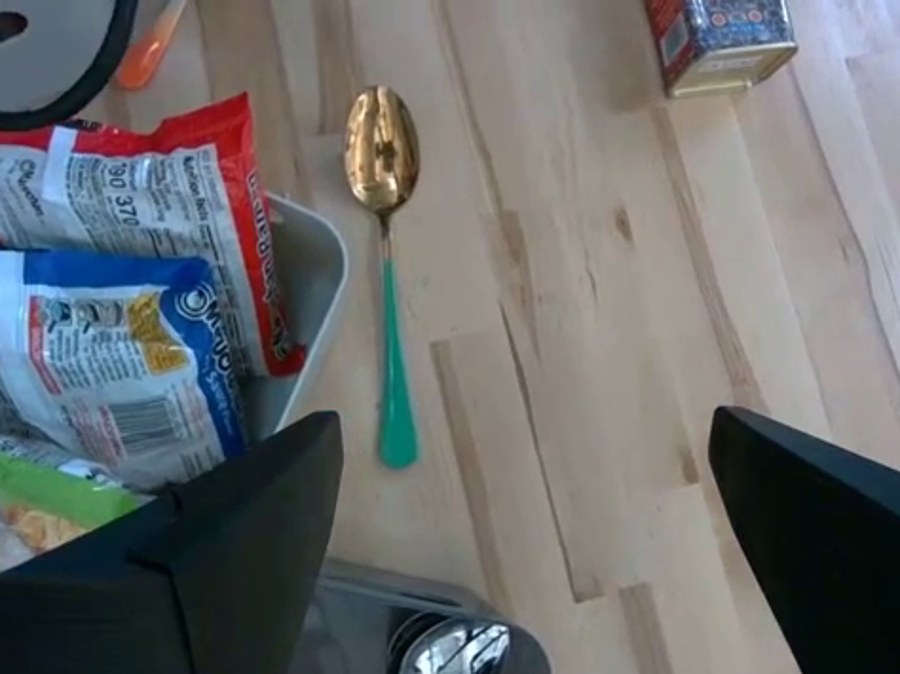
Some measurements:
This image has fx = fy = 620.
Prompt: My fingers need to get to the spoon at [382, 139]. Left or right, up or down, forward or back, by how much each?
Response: Left 6.4 cm / up 3.8 cm / forward 24.6 cm.

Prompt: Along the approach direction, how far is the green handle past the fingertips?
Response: 19.6 cm.

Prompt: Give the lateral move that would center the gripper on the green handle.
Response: Left 5.5 cm.

